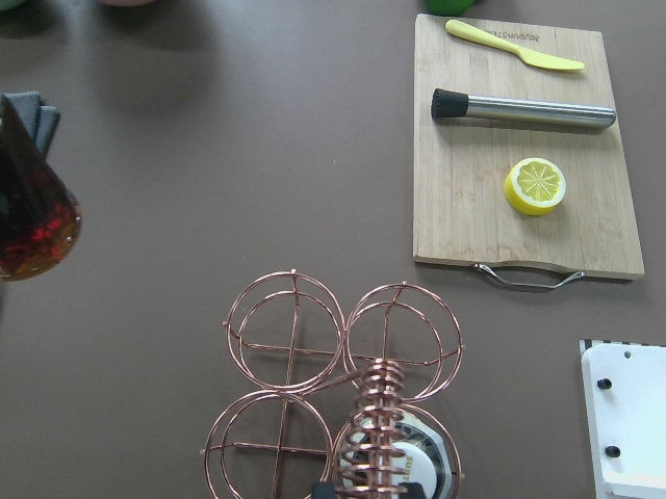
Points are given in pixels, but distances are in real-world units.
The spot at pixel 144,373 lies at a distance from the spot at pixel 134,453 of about 0.07 meters.
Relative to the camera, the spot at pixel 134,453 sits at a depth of 0.42 meters.
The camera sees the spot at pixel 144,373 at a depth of 0.45 meters.
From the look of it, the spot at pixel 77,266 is 0.48 meters from the camera.
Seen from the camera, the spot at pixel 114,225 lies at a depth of 0.50 meters.
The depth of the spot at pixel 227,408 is 0.44 meters.
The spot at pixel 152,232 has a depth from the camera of 0.50 meters.
